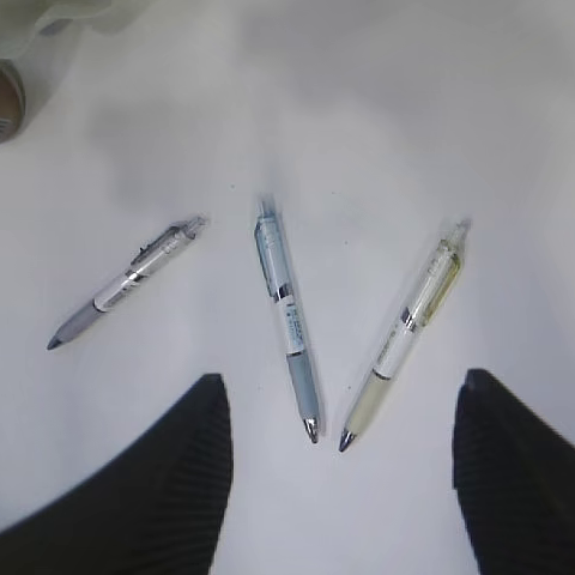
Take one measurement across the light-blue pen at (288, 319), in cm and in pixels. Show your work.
True span ≈ 14.6 cm
Endpoints: (261, 203), (317, 441)
Span in the image = √((317 − 261)² + (441 − 203)²) = 244 px
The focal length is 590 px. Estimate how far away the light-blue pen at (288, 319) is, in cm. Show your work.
Distance = focal length × true span ÷ span in the image = 590 × 14.6 ÷ 244 = 35.3 cm
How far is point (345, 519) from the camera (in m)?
0.36
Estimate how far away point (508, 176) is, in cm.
30.8
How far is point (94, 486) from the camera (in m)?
0.08
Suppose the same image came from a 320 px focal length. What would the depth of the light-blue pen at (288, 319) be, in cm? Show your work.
Distance = focal length × true span ÷ span in the image = 320 × 14.6 ÷ 244 = 19.1 cm
